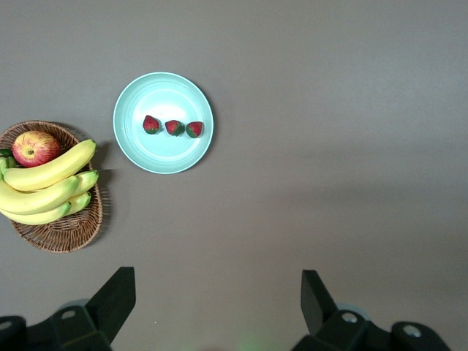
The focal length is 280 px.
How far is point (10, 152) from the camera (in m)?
0.555
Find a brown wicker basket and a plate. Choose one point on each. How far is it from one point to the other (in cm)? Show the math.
Brown wicker basket: pixel (70, 233), depth ≈ 61.8 cm
Plate: pixel (164, 95), depth ≈ 56.5 cm
Difference in the image plane ≈ 36.3 cm
Depth difference = 61.8 - 56.5 = 5.3 cm
Distance = √(difference in the image plane² + depth difference²) = √(36.3² + 5.3²) = 36.7 cm
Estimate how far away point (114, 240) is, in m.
0.633
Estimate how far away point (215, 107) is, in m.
0.576
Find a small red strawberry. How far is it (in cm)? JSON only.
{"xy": [151, 126], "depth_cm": 55.0}
